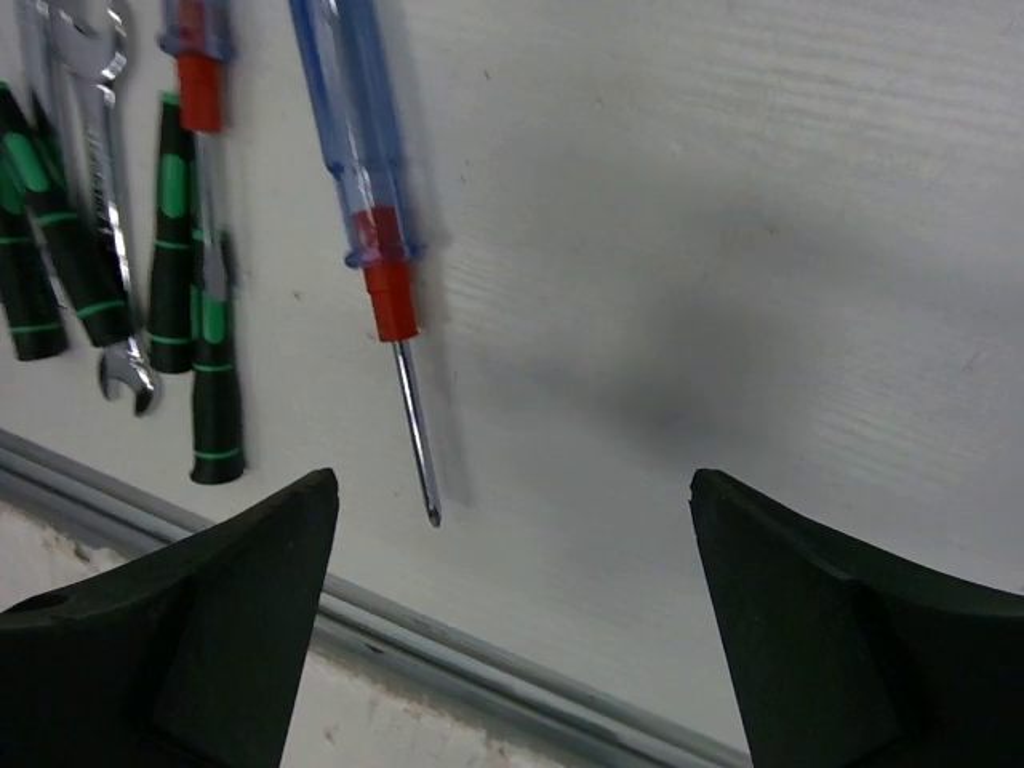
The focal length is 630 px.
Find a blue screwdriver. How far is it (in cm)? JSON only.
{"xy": [336, 31], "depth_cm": 17.4}
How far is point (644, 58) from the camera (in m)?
0.17
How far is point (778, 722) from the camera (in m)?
0.10
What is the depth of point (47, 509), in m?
0.30
